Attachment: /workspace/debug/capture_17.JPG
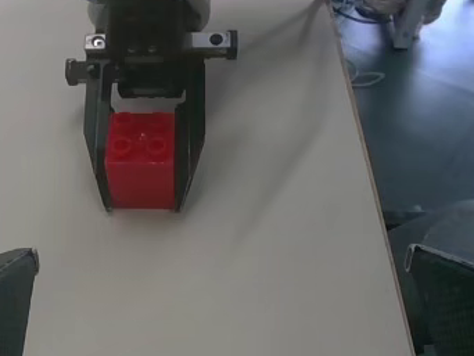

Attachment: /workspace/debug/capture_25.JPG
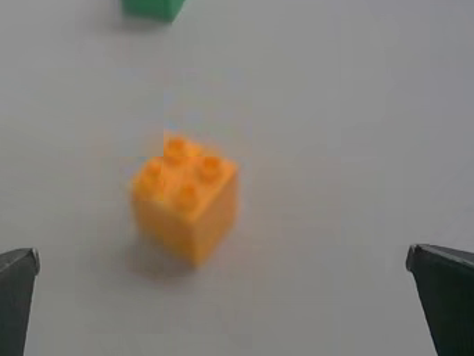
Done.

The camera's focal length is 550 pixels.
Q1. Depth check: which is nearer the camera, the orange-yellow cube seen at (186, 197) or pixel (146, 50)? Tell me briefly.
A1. Closer: the orange-yellow cube seen at (186, 197)

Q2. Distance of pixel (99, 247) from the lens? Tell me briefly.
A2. I'd say 215 millimeters.

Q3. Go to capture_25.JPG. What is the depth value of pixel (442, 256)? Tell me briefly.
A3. I'd estimate 93 millimeters.

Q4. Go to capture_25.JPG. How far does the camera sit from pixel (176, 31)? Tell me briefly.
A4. 292 millimeters from the camera.

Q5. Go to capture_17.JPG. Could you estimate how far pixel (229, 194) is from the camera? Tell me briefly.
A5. The depth is 275 millimeters.

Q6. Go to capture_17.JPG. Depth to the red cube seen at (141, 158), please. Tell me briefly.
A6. About 246 millimeters.

